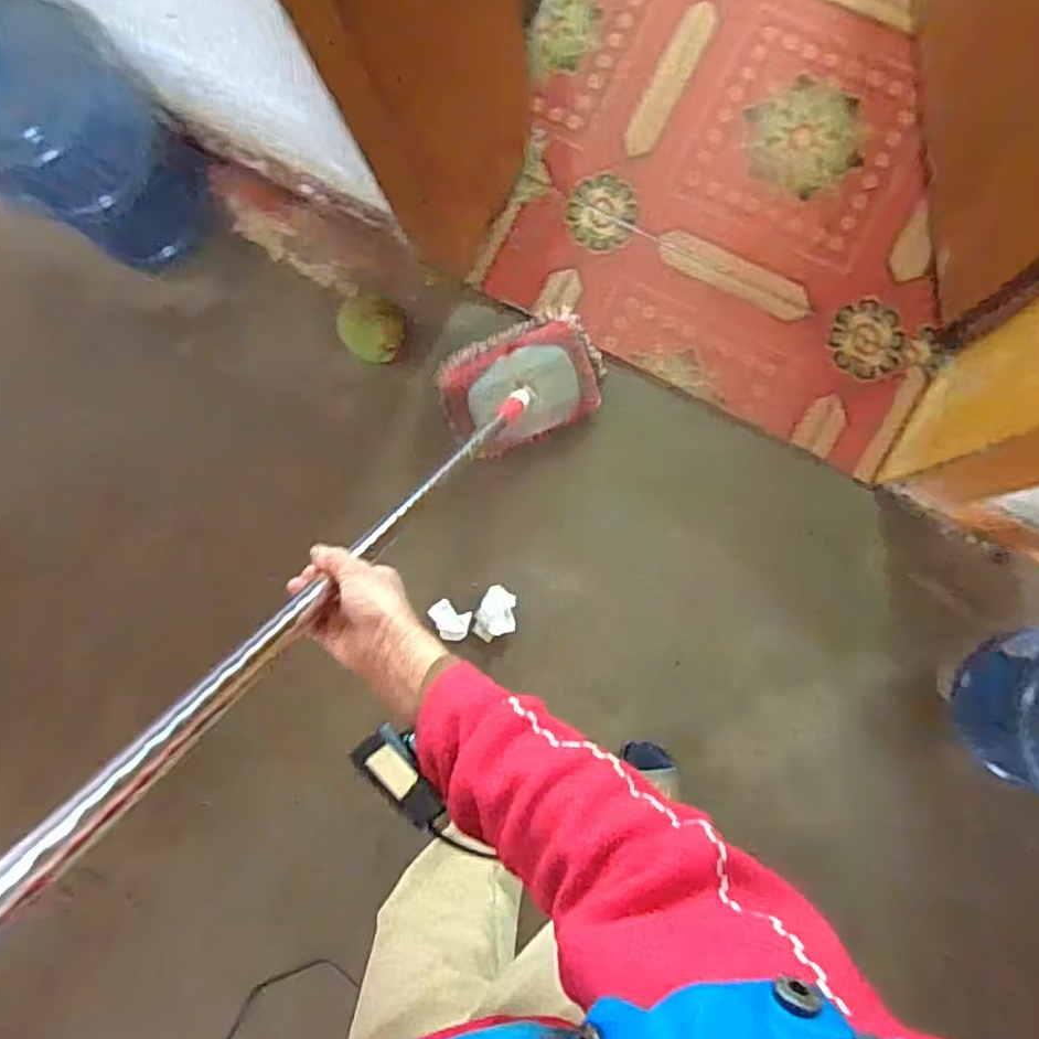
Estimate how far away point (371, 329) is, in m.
1.219
